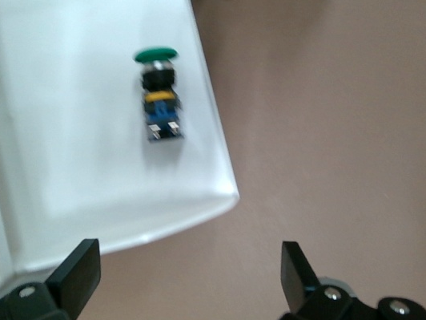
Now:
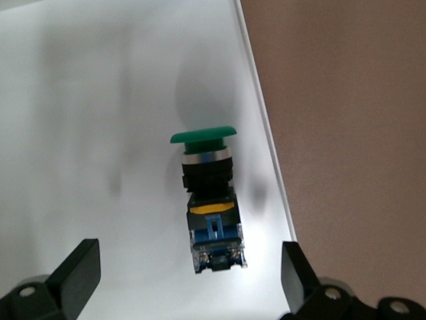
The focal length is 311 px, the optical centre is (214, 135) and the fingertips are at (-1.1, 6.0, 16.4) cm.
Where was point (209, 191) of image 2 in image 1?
[158, 88]
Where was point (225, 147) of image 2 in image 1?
[170, 63]
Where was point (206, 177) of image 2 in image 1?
[157, 79]
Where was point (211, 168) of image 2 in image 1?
[160, 74]
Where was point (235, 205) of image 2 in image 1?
[175, 98]
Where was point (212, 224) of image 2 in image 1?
[159, 109]
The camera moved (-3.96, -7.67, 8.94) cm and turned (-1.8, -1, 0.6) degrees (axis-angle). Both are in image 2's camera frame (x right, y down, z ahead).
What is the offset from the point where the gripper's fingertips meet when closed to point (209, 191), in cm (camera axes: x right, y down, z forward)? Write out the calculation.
In image 1: (158, 88)
Lens distortion: small
Corrected for the turn = (158, 88) rotated by (1.8, 1, -0.6) degrees = (163, 79)
Shift in y = 79 - 191 = -112 px
Pixels from centre = 79 - 135 = -56 px
Depth = (focal length * move down - pixels from centre * move ahead) / shift = (311 * (-7.67) - (-56) * 8.94) / (-112) = (-2385.37 - (-500.64)) / (-112) = -1884.73 / (-112) = 16.8 cm
Right of the camera = (x - centre x) * depth / focal length = (209 - 214) * 16.8 / 311 = -0.3 cm
Down from the camera = (y - centre y) * depth / focal length = (191 - 135) * 16.8 / 311 = 3.0 cm
From the fingertips = (right, down, depth) - fingertips = (-0.3, 3.0, 16.8) - (-1.1, 6.0, 16.4) = (0.8, -3.0, 0.4) cm
Between the fingers? no
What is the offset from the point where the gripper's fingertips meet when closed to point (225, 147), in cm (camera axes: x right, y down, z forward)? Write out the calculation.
In image 1: (170, 63)
Lens distortion: small
Corrected for the turn = (170, 63) rotated by (1.8, 1, -0.6) degrees = (174, 53)
Shift in y = 53 - 147 = -94 px
Pixels from centre = 53 - 135 = -82 px
Depth = (focal length * move down - pixels from centre * move ahead) / shift = (311 * (-7.67) - (-82) * 8.94) / (-94) = (-2385.37 - (-733.08)) / (-94) = -1652.29 / (-94) = 17.6 cm
Right of the camera = (x - centre x) * depth / focal length = (225 - 214) * 17.6 / 311 = 0.6 cm
Down from the camera = (y - centre y) * depth / focal length = (147 - 135) * 17.6 / 311 = 0.7 cm
From the fingertips = (right, down, depth) - fingertips = (0.6, 0.7, 17.6) - (-1.1, 6.0, 16.4) = (1.7, -5.3, 1.2) cm
Between the fingers? no
